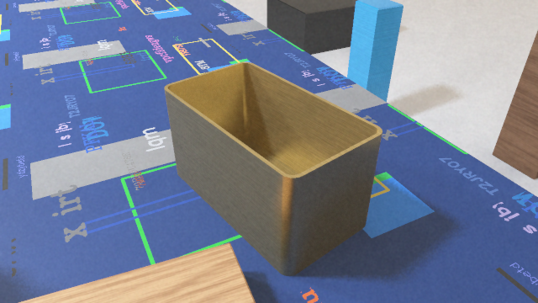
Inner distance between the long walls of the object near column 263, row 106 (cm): 7
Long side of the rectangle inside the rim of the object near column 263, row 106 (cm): 12
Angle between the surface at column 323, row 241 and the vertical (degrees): 0
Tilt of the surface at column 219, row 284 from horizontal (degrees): 0
